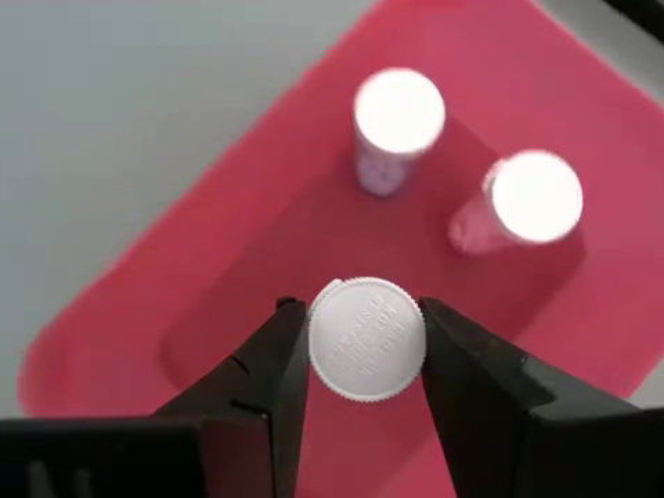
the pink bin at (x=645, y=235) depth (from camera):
0.195 meters
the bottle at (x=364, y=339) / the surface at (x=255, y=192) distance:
0.114 meters
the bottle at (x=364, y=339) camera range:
0.105 meters
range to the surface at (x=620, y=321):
0.190 meters
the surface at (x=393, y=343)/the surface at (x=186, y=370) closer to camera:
the surface at (x=393, y=343)
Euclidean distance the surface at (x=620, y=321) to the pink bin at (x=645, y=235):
0.040 meters
